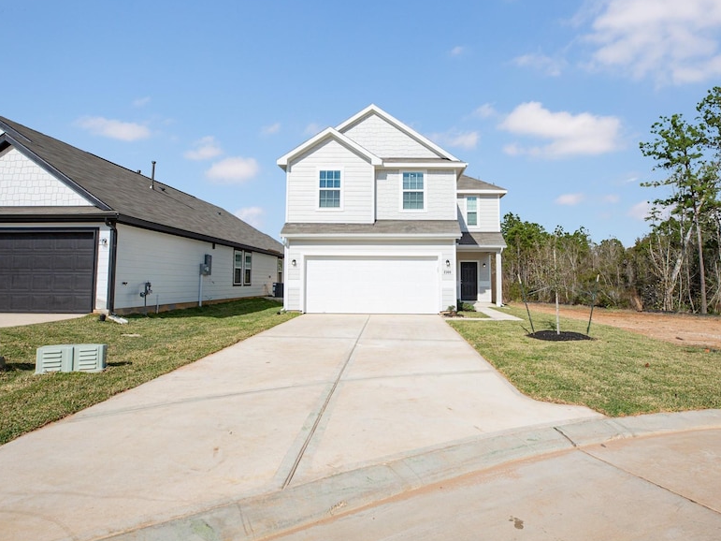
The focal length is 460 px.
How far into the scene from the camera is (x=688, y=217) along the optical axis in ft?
67.5

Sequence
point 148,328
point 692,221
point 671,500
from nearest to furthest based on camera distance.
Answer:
point 671,500
point 148,328
point 692,221

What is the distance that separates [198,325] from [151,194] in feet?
28.7

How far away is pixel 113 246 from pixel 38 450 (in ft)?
36.0

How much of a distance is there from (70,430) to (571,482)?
451 cm

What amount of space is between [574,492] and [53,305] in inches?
590

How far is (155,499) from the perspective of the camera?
10.8 ft

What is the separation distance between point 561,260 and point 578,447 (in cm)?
2307

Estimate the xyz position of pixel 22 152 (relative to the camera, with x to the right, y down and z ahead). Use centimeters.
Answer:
(-1023, -363, 1482)

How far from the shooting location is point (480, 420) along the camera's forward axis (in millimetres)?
4814

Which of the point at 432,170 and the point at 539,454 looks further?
the point at 432,170

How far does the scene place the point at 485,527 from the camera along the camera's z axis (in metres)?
2.91

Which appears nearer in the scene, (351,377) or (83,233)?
(351,377)

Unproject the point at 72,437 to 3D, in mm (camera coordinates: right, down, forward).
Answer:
(-2599, 1511, 4466)

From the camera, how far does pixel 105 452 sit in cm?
411

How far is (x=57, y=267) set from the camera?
1429 centimetres

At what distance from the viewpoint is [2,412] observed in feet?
16.9

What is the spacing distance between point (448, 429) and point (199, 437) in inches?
92.3

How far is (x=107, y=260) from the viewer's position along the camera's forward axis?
13989 millimetres

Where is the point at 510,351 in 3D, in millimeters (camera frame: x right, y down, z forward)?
(2827, 1512, 8571)

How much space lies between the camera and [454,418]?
16.0 feet

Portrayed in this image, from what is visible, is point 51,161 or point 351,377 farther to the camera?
point 51,161

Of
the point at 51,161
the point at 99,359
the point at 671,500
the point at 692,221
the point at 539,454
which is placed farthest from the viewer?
the point at 692,221
